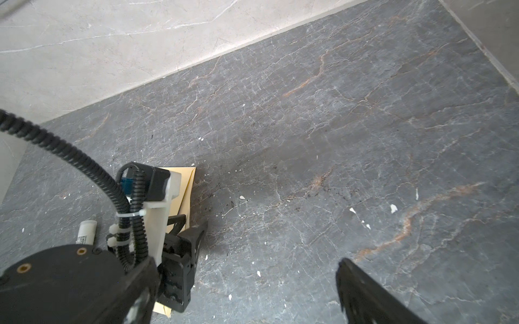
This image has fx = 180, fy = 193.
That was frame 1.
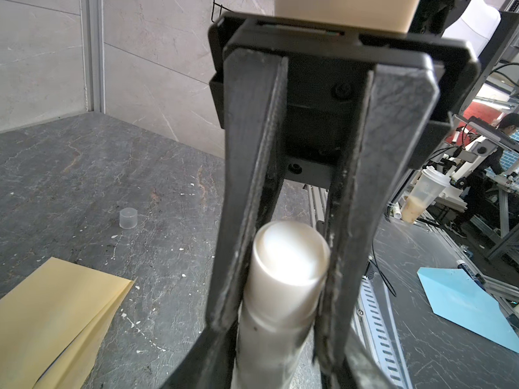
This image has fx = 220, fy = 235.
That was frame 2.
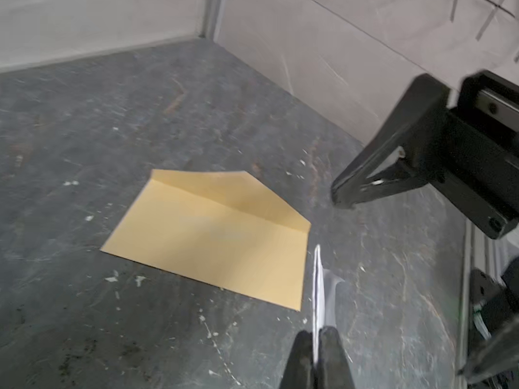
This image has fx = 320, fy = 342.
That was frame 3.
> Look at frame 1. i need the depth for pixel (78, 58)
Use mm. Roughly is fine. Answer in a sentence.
Pixel (78, 58) is at a depth of 458 millimetres.
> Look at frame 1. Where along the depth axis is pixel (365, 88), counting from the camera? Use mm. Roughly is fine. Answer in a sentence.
Along the camera's viewing axis, pixel (365, 88) is 304 millimetres out.
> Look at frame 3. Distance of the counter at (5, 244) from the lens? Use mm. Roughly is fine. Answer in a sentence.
From where the picture was taken, the counter at (5, 244) is about 354 millimetres away.
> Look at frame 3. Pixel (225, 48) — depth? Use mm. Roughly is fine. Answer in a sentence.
The distance from the camera to pixel (225, 48) is 835 millimetres.
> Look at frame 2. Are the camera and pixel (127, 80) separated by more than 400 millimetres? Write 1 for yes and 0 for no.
1
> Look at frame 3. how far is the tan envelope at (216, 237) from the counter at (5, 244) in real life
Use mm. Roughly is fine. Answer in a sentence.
Between the counter at (5, 244) and the tan envelope at (216, 237), the distance is 193 millimetres.
